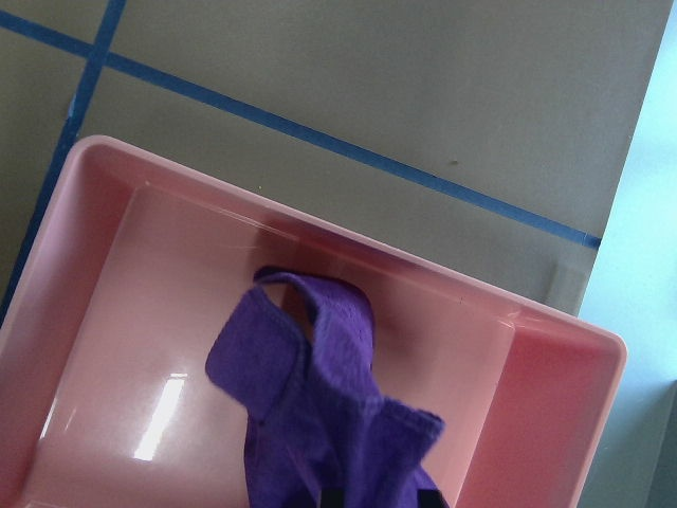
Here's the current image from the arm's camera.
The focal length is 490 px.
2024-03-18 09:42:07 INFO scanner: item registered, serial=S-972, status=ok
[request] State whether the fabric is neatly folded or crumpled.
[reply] Crumpled, not neatly folded
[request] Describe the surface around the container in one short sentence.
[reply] It is a flat grey-brown surface crossed by blue lines.
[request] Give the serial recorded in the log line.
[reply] The recorded serial is S-972.
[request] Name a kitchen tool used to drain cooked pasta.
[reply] A colander
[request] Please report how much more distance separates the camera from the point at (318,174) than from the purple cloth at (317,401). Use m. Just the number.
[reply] 0.172
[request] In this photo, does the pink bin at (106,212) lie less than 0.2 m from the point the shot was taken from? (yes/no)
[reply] No.
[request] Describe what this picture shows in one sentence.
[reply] A crumpled purple cloth is in or just above an open pink bin, which sits on a grey-brown surface marked with blue lines.
